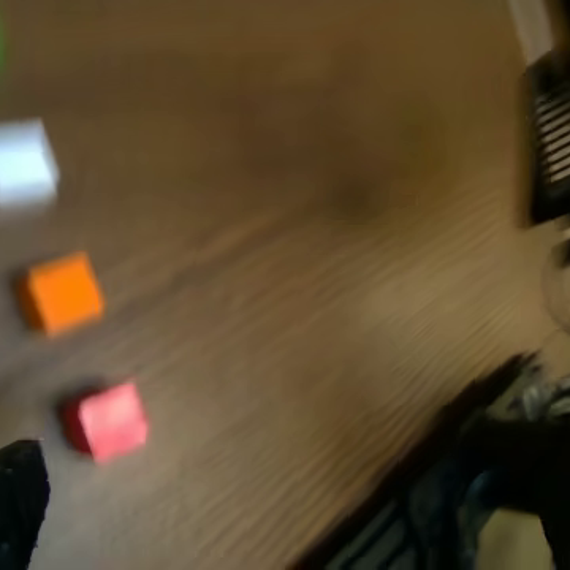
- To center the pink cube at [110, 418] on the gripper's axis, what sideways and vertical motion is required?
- left by 0.086 meters; down by 0.081 meters
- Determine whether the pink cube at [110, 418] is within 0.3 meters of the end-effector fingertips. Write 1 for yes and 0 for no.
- 1
